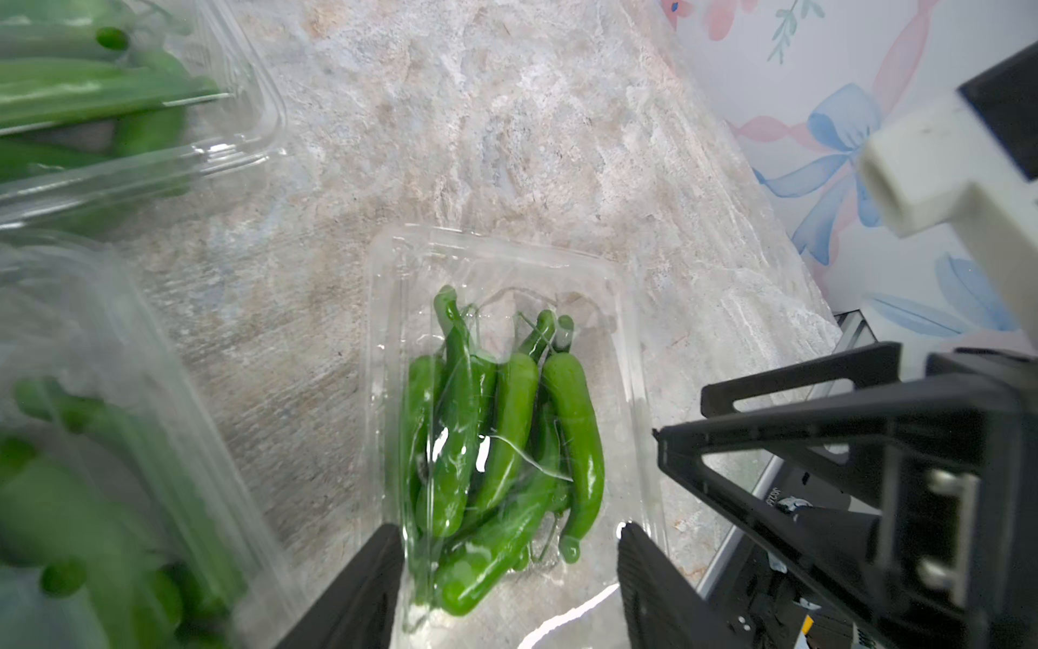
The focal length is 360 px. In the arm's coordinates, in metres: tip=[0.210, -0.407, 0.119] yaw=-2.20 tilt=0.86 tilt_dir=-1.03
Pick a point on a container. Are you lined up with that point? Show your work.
Container: pixel (553, 604)
Spot straight below the gripper: (442, 503)
Offset right in the picture ≈ 0.072 m
Offset up in the picture ≈ -0.055 m
Picture right, in the arm's axes = (cos(yaw), sin(yaw)) = (cos(-2.20), sin(-2.20)) = (-0.589, -0.808)
Picture up, in the arm's axes = (-sin(yaw), cos(yaw)) = (0.808, -0.589)
Move = offset right * picture right + offset up * picture up = 0.072 * (-0.589, -0.808) + (-0.055) * (0.808, -0.589) = (-0.087, -0.026) m
New position = tip + move = (0.210, -0.407) + (-0.087, -0.026) = (0.123, -0.433) m
Length of the move = sqrt((-0.087)^2 + (-0.026)^2) = 0.091 m
Lined up (within 0.02 m)? 0.091 >= 0.02, so no
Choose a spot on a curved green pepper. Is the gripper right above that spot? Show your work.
Curved green pepper: pixel (564, 377)
Spot straight below the gripper: (442, 503)
Offset right in the picture ≈ 0.059 m
Offset up in the picture ≈ 0.054 m
Picture right, in the arm's axes = (cos(yaw), sin(yaw)) = (cos(-2.20), sin(-2.20)) = (-0.589, -0.808)
Picture up, in the arm's axes = (-sin(yaw), cos(yaw)) = (0.808, -0.589)
Move = offset right * picture right + offset up * picture up = 0.059 * (-0.589, -0.808) + 0.054 * (0.808, -0.589) = (0.009, -0.079) m
New position = tip + move = (0.210, -0.407) + (0.009, -0.079) = (0.219, -0.486) m
Length of the move = sqrt(0.009^2 + (-0.079)^2) = 0.080 m
Lined up (within 0.02 m)? 0.080 >= 0.02, so no
